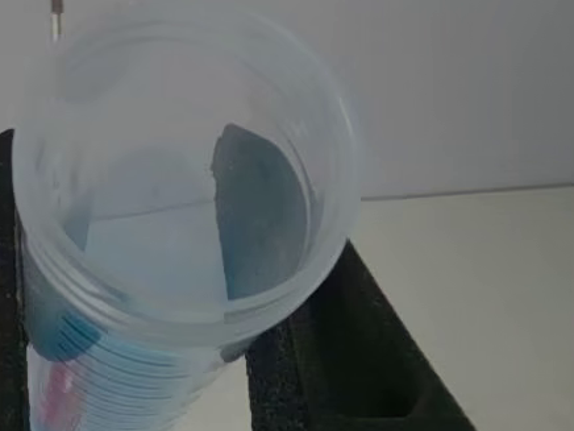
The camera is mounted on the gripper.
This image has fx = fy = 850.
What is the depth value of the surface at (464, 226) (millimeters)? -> Approximately 548 mm.
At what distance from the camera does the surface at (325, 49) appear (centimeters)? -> Approximately 43.9 cm.
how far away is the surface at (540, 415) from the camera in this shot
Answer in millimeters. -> Approximately 476 mm.
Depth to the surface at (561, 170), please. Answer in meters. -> Approximately 0.566 m.
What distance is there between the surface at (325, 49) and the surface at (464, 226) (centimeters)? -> Approximately 16.2 cm.
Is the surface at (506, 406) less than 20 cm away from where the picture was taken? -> No.
